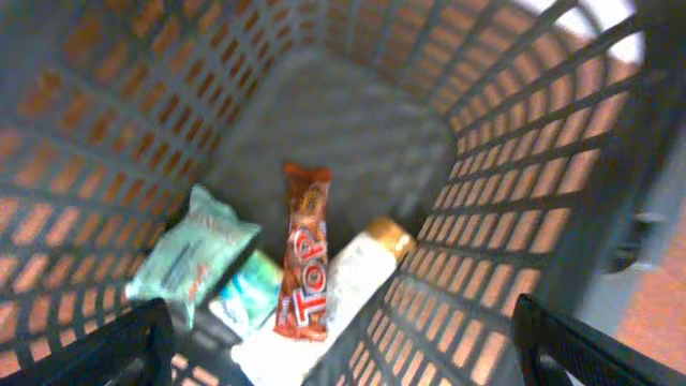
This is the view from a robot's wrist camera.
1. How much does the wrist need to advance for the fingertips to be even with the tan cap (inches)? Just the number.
8.6
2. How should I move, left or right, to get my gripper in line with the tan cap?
right
